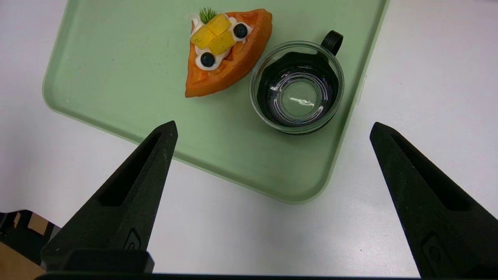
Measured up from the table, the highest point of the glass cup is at five centimetres.
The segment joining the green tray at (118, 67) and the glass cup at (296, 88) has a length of twenty-three centimetres.
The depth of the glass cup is twenty-five centimetres.
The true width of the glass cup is eight centimetres.
